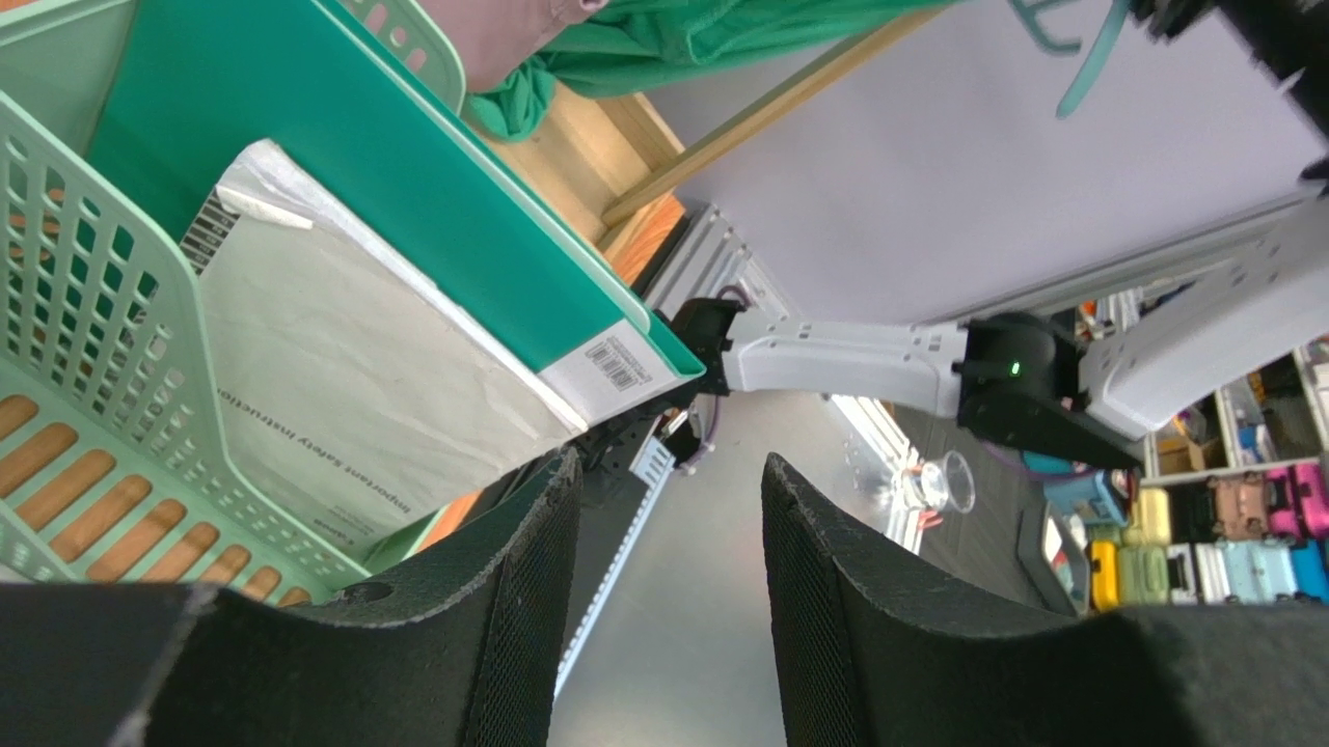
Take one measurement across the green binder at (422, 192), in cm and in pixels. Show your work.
Physical size ≈ 20.7 cm
Opposite edges: (122, 59), (617, 279)
Size in pixels = sqrt((617 - 122)^2 + (279 - 59)^2) = 542 px
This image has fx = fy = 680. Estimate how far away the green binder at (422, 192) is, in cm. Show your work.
Distance = focal length * physical size / size in pixels = 680 * 20.7 / 542 = 26.0 cm
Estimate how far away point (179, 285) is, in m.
0.232
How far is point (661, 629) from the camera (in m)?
0.653
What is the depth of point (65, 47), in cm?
23.1
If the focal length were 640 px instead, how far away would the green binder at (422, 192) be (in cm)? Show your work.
Distance = focal length * physical size / size in pixels = 640 * 20.7 / 542 = 24.4 cm
